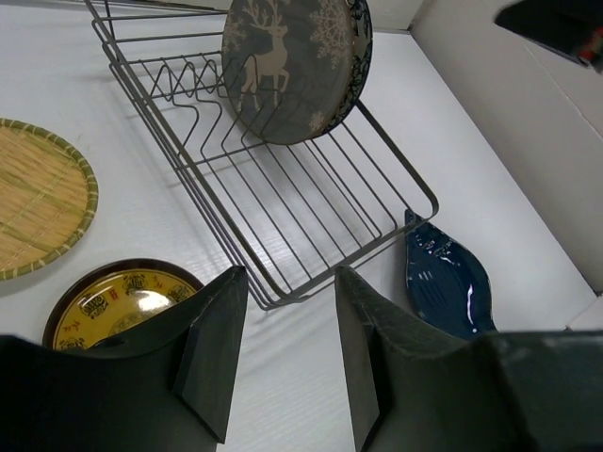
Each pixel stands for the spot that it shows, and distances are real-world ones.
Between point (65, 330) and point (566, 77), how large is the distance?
87.7cm

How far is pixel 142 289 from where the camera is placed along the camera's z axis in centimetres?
36.8

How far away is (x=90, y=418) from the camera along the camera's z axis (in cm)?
4.7

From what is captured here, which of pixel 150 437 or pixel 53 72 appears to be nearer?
pixel 150 437

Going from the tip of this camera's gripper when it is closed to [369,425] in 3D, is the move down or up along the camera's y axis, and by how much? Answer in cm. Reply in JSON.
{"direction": "down", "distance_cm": 2.3}

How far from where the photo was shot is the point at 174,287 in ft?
1.246

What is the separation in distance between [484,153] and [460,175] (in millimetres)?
125

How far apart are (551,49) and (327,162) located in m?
0.317

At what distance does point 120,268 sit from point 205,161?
0.577 feet

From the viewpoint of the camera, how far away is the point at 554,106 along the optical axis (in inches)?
28.09

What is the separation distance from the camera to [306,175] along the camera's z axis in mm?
531

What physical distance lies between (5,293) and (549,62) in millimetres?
913

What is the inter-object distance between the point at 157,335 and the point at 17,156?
402 millimetres

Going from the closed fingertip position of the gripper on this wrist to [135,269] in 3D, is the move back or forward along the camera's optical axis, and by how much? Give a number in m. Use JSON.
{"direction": "forward", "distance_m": 0.220}

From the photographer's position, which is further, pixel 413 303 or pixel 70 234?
pixel 413 303

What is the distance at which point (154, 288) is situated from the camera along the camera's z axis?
1.225 feet

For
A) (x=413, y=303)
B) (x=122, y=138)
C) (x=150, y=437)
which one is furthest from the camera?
(x=413, y=303)

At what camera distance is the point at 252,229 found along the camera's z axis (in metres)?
0.454

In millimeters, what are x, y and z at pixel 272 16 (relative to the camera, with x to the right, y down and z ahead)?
(-38, -258, 439)

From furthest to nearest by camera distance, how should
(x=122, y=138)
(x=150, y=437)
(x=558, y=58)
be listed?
(x=558, y=58), (x=122, y=138), (x=150, y=437)

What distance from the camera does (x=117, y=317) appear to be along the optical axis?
1.139 ft

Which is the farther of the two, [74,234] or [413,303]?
[413,303]

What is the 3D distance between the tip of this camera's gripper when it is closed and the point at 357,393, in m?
0.068

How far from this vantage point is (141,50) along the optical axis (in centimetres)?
51.5

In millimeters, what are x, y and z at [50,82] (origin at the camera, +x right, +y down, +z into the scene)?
(-303, -178, 434)

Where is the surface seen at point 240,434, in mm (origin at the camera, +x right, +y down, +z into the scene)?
(-60, 193, 347)

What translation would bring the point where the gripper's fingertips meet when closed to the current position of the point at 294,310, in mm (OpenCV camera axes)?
(-6, 76, 280)
